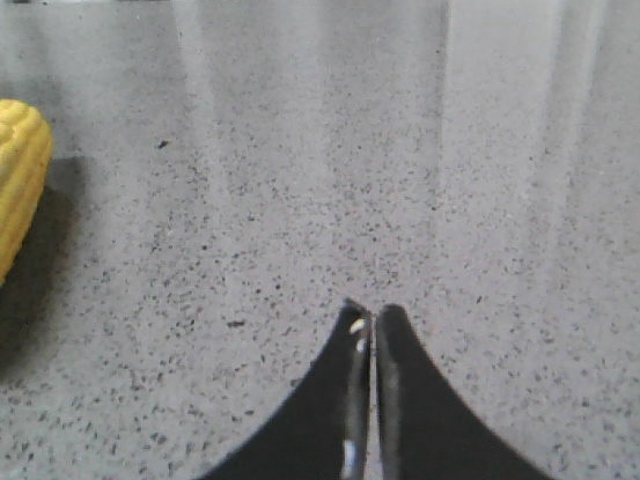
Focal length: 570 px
[request] distance left right from fingers to the corn at (27, 141)? Tell me briefly.
[reply] 146 mm left.
[request] vertical offset, wrist-cam image, gripper line to the corn at (27, 141)
Tell me briefly.
[reply] Target offset 5 mm up.
[request] how much further does the gripper need to advance to be level with the corn at (27, 141)
Tell me briefly.
[reply] About 138 mm, forward only.
